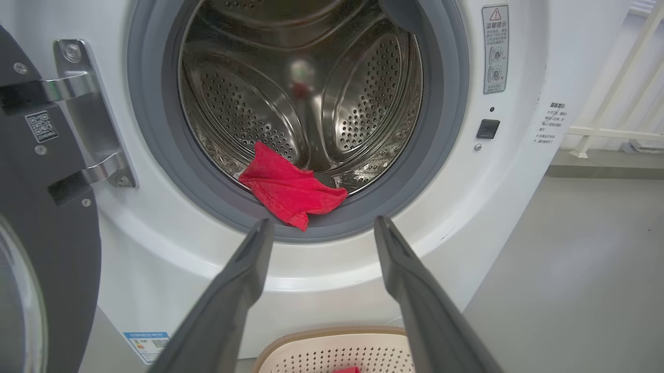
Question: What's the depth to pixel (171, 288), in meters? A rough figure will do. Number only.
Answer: 0.34

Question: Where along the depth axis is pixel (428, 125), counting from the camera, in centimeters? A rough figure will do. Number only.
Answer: 30

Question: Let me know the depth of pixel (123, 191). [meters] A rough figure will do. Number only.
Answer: 0.27

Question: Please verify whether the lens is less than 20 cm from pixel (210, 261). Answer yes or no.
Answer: No.

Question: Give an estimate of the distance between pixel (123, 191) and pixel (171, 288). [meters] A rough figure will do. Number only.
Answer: 0.15

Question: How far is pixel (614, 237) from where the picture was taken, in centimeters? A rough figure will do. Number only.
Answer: 101

